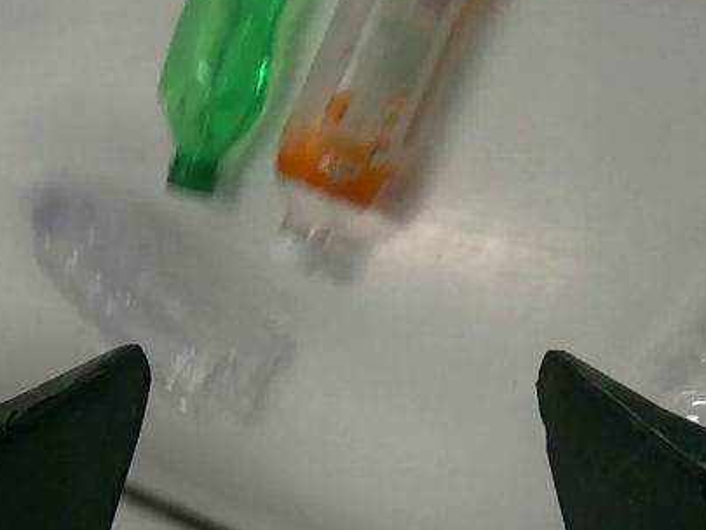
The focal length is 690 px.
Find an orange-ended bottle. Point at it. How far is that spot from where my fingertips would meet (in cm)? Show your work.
Where the fingertips would meet: at (338, 365), depth ≈ 14.9 cm
Orange-ended bottle: at (344, 143), depth ≈ 34.7 cm
Forward = object depth − fingertip depth = 34.7 − 14.9 = 19.8 cm
Right of the fingertips ≈ -0.5 cm
Down from the fingertips ≈ -8.7 cm
Distance = √(forward² + right² + down²) = √(19.8² + (-0.5)² + (-8.7)²) = 21.6 cm
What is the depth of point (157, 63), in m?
0.477
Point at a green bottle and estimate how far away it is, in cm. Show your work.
Position in the image: (232, 46)
Opposite edges: (170, 47), (283, 76)
Span in pixels = √((283 − 170)² + (76 − 47)²) = 117 px
True span ≈ 6.9 cm
Depth = focal length × true span / span in pixels = 690 × 6.9 / 117 = 40.7 cm
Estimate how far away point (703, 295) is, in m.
0.326
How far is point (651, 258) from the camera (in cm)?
33.7
